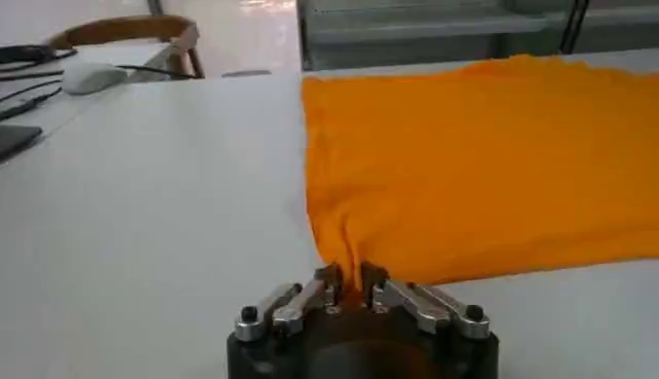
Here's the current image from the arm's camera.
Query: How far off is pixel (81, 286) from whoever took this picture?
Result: approximately 21.6 cm
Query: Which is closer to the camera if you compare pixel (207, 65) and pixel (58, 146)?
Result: pixel (58, 146)
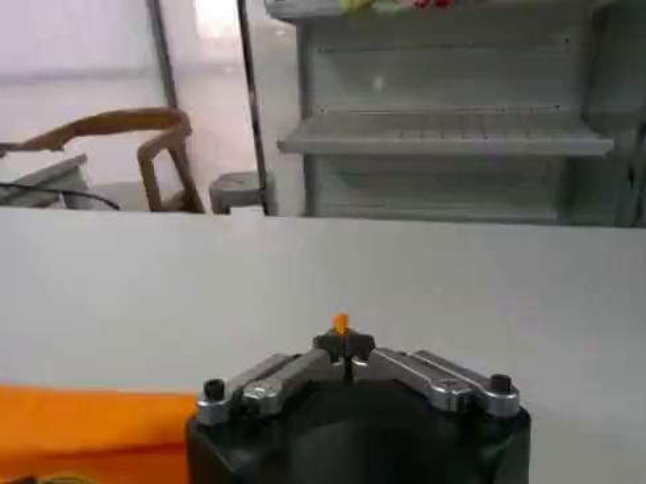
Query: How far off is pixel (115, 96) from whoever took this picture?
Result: approximately 207.0 cm
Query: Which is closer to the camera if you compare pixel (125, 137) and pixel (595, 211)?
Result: pixel (595, 211)
